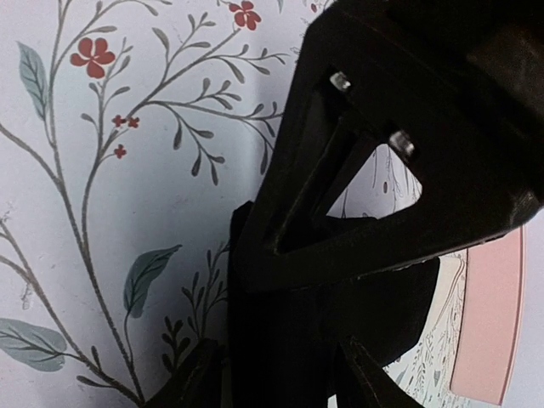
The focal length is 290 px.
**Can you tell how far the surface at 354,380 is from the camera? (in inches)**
Maybe 2.6 inches.

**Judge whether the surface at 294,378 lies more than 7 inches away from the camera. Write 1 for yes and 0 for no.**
0

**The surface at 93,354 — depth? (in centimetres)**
The camera is 6.9 centimetres from the surface at 93,354.

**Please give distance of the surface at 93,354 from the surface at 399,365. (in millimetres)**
Around 212 millimetres, point to point.

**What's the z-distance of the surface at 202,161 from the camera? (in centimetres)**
Looks like 10.2 centimetres.

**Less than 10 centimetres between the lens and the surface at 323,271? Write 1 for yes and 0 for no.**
1

